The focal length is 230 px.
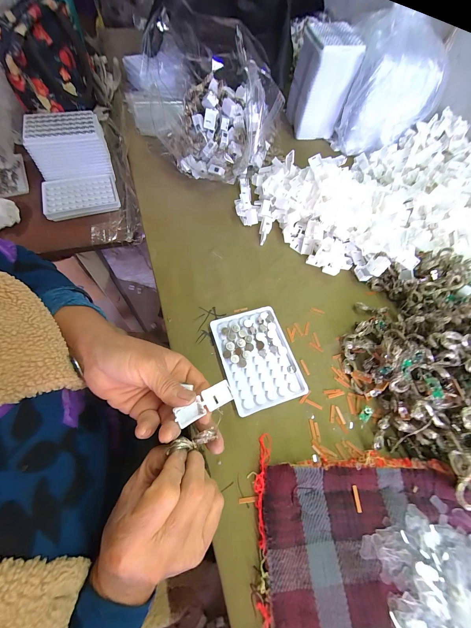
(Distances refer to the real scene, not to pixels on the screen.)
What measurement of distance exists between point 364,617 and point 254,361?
0.245 m

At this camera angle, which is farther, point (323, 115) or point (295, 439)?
point (323, 115)

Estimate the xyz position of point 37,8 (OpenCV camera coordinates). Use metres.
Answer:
(-0.370, -0.569, 0.434)

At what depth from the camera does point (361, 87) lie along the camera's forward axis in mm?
457

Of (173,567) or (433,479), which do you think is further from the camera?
(433,479)

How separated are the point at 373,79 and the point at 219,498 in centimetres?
70.8

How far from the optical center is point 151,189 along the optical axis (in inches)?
17.38

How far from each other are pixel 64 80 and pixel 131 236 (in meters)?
0.389

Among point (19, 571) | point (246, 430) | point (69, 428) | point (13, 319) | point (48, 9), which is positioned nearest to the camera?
point (19, 571)

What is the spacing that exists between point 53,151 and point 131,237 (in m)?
0.212

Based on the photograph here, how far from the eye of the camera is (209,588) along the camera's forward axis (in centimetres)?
72.9

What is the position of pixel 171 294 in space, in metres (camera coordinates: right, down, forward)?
(-0.096, -0.029, 0.350)

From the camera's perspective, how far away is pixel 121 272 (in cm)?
107.3

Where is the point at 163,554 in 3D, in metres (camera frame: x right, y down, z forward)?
(-0.048, 0.160, 0.155)

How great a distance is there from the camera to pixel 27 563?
154 millimetres

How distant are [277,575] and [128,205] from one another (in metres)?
0.589

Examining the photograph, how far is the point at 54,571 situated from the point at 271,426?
0.210 meters

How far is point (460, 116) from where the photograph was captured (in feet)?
1.507

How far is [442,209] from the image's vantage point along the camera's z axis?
41.3 centimetres

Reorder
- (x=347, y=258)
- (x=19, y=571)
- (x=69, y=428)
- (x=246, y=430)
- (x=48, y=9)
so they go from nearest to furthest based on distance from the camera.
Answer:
(x=19, y=571)
(x=69, y=428)
(x=246, y=430)
(x=347, y=258)
(x=48, y=9)

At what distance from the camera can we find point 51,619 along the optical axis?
15.6 cm

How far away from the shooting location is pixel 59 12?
0.484 m

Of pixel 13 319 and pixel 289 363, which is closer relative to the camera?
pixel 13 319
